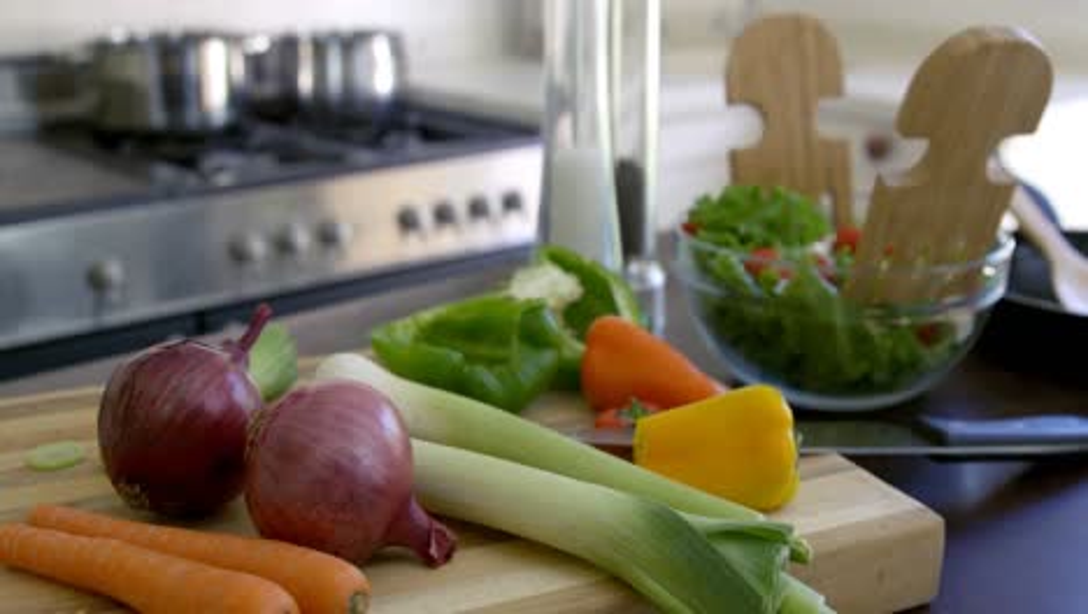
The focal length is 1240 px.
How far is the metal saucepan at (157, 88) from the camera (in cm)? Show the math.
Endpoints: (90, 60), (241, 60)
Actual size ≈ 26.3 cm
Size in pixels = 241 − 90 = 151 px
Depth = focal length × actual size ÷ size in pixels = 1240 × 26.3 ÷ 151 = 216.0 cm
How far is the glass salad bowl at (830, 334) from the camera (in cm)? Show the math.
Endpoints: (675, 277), (1008, 279)
Actual size ≈ 27.5 cm
Size in pixels = √((1008 − 675)² + (279 − 277)²) = 333 px
Depth = focal length × actual size ÷ size in pixels = 1240 × 27.5 ÷ 333 = 102.4 cm
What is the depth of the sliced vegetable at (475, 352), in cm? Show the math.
Endpoints: (378, 327), (577, 388)
Actual size ≈ 17.4 cm
Size in pixels = √((577 − 378)² + (388 − 327)²) = 208 px
Depth = focal length × actual size ÷ size in pixels = 1240 × 17.4 ÷ 208 = 103.7 cm
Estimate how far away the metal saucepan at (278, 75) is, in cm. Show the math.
Endpoints: (279, 34), (278, 119)
Actual size ≈ 16.8 cm
Size in pixels = √((279 − 278)² + (119 − 34)²) = 85 px
Depth = focal length × actual size ÷ size in pixels = 1240 × 16.8 ÷ 85 = 245.1 cm
